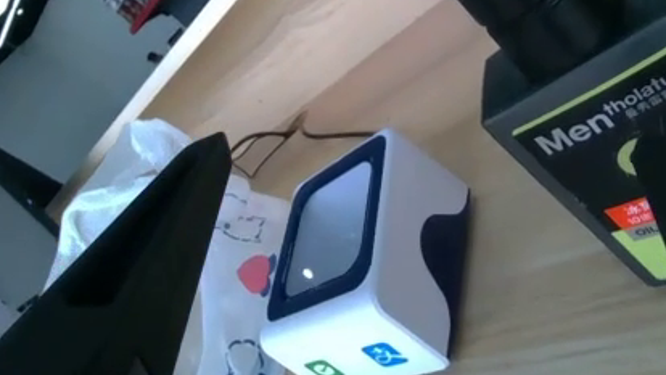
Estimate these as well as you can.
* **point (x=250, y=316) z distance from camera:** 36 cm
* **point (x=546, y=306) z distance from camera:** 21 cm
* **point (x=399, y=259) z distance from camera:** 24 cm
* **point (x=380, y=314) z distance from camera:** 22 cm
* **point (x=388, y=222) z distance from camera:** 24 cm
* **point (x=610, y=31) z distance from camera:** 12 cm
